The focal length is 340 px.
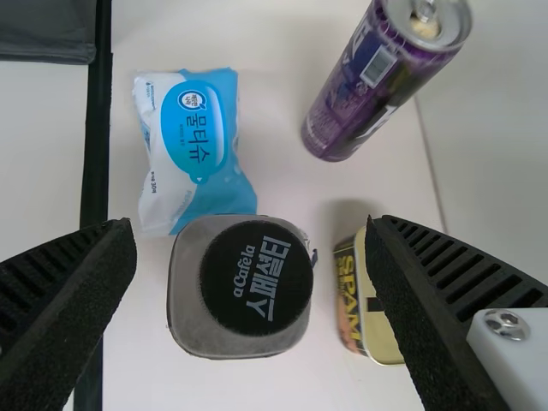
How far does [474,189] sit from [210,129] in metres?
0.237

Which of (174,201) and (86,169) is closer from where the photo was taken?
(174,201)

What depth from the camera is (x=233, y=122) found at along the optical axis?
25.4 cm

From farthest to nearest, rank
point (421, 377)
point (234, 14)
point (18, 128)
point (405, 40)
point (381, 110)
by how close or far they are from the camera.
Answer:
point (234, 14)
point (18, 128)
point (381, 110)
point (405, 40)
point (421, 377)

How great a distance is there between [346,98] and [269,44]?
14.9cm

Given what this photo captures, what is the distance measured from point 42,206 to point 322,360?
0.821 ft

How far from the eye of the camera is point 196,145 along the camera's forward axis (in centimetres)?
23.5

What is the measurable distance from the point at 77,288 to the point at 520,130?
30.9 cm

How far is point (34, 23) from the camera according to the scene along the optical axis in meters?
0.256

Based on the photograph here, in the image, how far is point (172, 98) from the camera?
0.243 metres

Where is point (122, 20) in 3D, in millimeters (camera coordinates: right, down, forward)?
(-144, -174, 313)

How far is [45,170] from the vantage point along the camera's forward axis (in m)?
0.263

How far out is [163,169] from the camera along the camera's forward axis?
0.743 ft

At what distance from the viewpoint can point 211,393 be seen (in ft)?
0.809

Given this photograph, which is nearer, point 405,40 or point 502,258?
point 405,40

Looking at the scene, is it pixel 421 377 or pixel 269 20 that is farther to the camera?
pixel 269 20

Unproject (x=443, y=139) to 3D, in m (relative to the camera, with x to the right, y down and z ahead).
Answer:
(0.168, -0.066, 0.331)

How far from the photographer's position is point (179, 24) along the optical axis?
12.81 inches

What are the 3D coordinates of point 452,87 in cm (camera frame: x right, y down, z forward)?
(17.0, -11.2, 31.9)

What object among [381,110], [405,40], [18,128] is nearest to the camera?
[405,40]

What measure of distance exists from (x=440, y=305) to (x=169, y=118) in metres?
0.214

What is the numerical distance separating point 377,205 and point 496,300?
9.92 inches

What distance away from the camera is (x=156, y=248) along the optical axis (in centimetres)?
26.5
